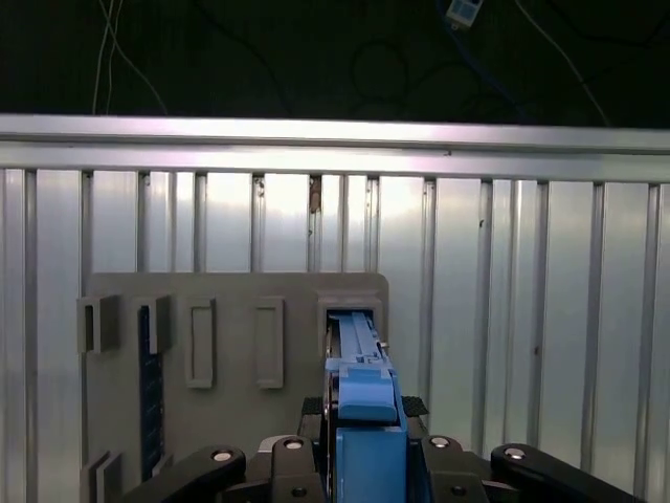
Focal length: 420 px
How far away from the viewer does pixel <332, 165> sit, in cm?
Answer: 28.9
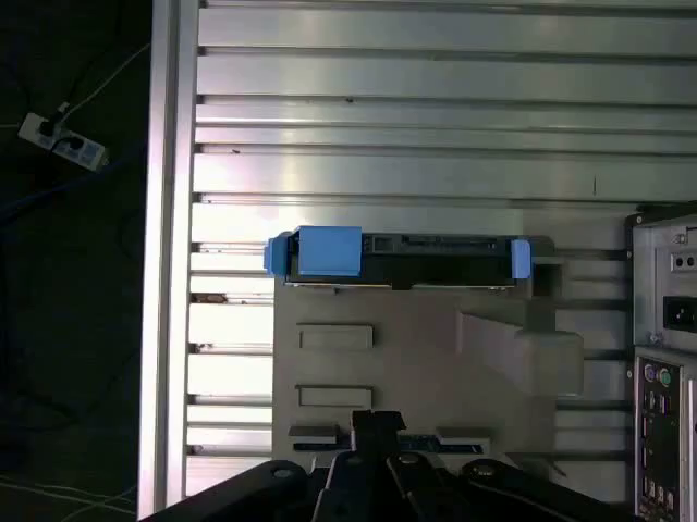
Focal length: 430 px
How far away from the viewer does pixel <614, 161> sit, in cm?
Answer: 34.4
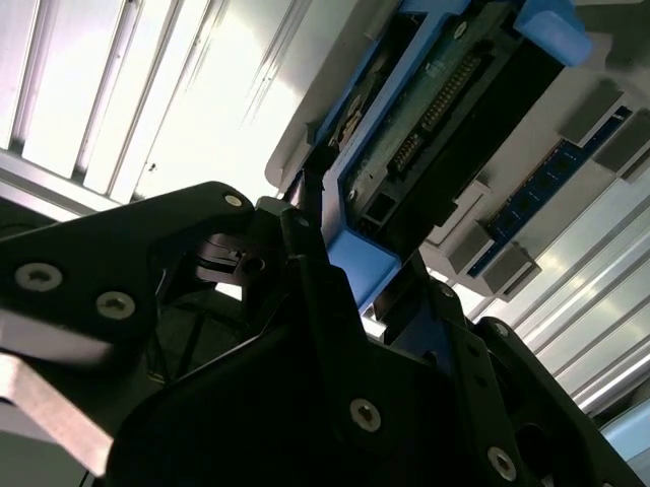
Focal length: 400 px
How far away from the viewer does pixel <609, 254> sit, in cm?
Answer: 31.4
